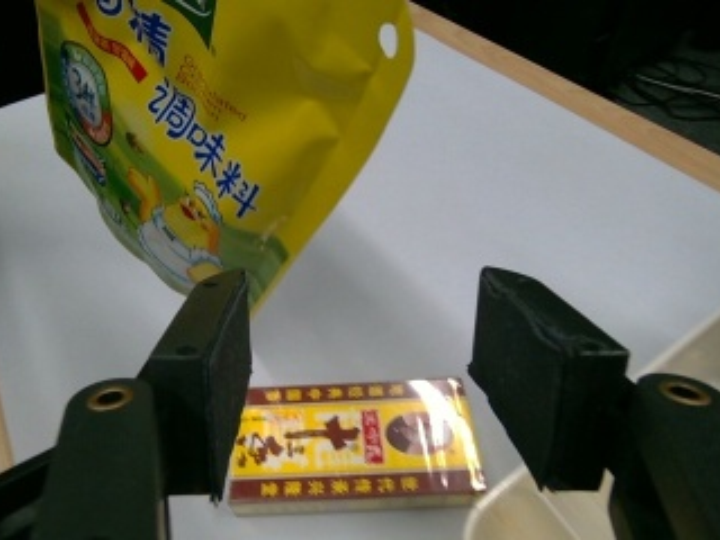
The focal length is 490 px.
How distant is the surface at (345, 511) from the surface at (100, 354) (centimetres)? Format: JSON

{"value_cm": 17.7}

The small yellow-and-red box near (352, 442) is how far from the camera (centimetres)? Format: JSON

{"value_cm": 24.1}

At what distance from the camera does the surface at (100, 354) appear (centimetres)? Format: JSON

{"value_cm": 29.3}

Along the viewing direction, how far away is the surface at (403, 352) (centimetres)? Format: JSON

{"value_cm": 30.0}

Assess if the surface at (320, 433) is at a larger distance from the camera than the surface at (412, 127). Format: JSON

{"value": false}

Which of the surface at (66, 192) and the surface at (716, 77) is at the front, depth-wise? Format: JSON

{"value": "surface at (66, 192)"}

